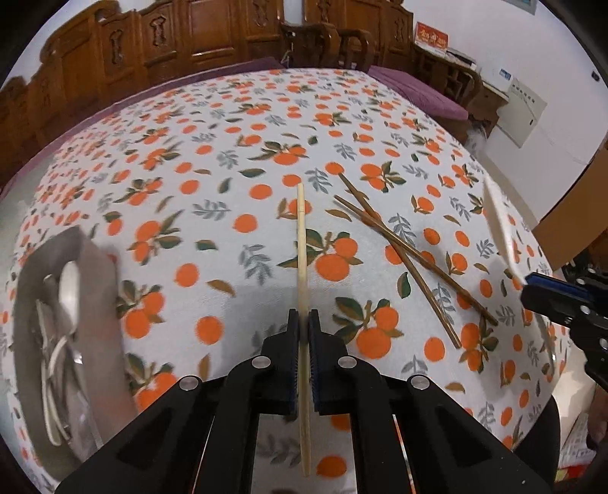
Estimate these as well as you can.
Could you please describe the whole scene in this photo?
A table covered with a white cloth printed with orange fruit and leaves fills most of the view, with carved wooden furniture behind it. Dark gripper fingers at the bottom hold a pale wooden stick upright, and two darker sticks lie crossed on the cloth. A grey container of cutlery sits on the left, and part of another dark gripper with a light stick is at the right edge.
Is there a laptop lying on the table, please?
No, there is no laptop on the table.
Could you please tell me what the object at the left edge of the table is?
A grey container holding cutlery
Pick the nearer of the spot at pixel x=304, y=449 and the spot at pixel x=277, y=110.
the spot at pixel x=304, y=449
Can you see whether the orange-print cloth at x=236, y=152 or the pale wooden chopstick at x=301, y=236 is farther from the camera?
the orange-print cloth
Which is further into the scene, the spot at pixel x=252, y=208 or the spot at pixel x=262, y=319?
the spot at pixel x=252, y=208
